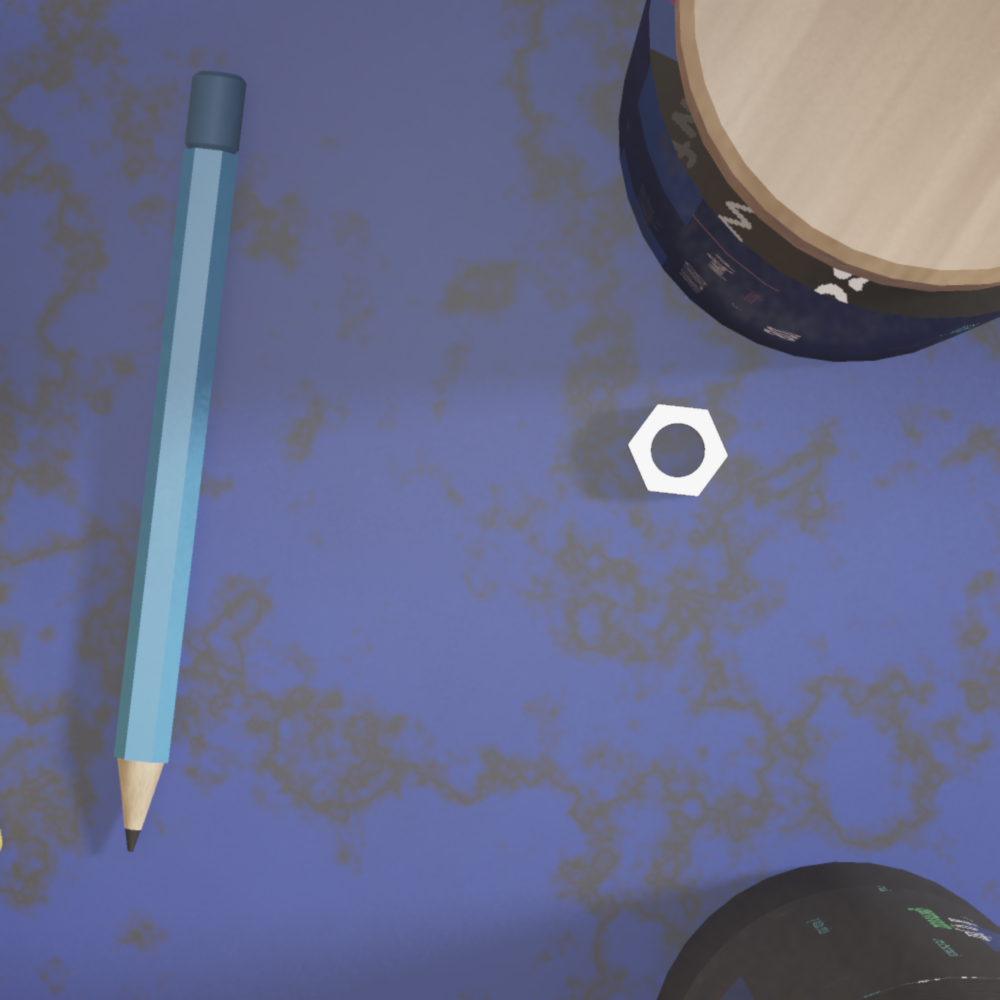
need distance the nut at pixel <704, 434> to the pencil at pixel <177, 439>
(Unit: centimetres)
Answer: About 9.8 cm
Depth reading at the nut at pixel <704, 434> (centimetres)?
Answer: About 57.0 cm
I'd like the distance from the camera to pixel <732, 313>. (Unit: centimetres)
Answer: About 54.4 cm
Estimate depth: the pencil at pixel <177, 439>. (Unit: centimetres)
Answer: About 56.9 cm
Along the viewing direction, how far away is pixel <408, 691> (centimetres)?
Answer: About 57.8 cm
